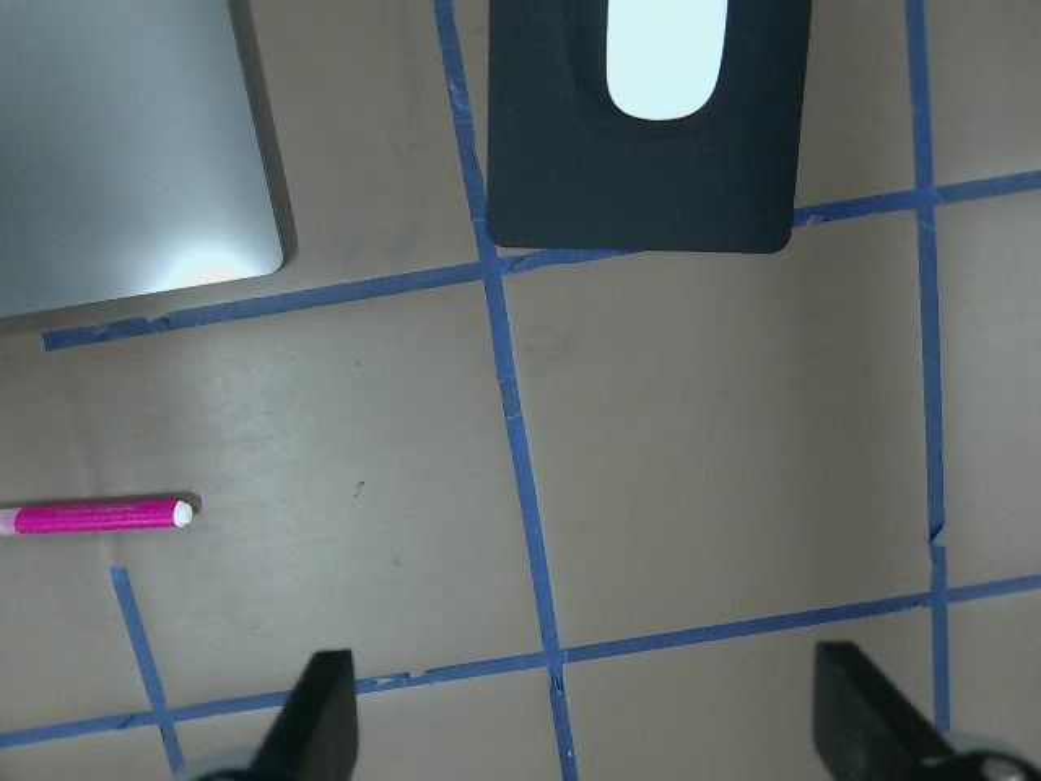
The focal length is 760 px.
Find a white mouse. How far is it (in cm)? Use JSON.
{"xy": [662, 41], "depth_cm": 37.7}
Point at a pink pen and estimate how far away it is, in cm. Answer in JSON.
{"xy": [160, 513], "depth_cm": 42.9}
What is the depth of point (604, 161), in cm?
40.1
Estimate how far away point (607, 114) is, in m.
0.40
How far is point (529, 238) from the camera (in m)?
0.41
